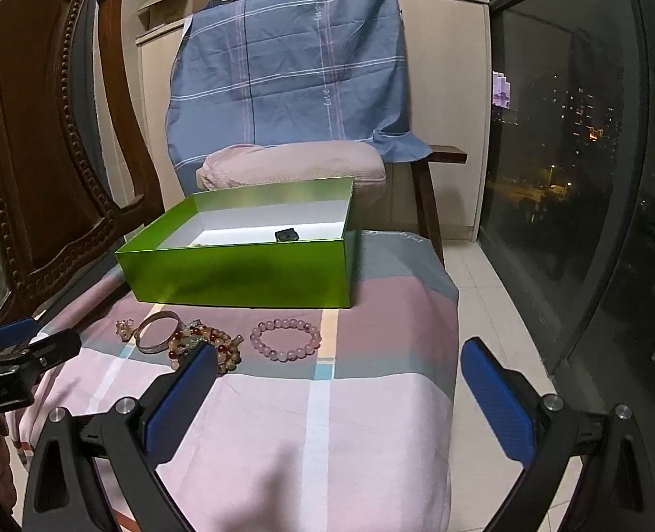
1. What distance separates point 165,251 from the camera? Roughly is fine. Tell me briefly.
It's 27 centimeters away.
2. What's the as-the-crow-flies distance from point 396,460 to point 165,251? Roughly is fine. Tell me briefly.
Estimated: 27 centimeters.
3. depth from camera for point 377,484
Roughly is fine. Tell me briefly.
The camera is 13 centimeters from point 377,484.
4. Checking: how far is point 199,352 from my camera right now? Roughly is fine. Tell me briefly.
That's 10 centimeters.
5. Between point 483,434 and point 486,70, what's closest to the camera? Tell me briefly.
I'd say point 483,434.
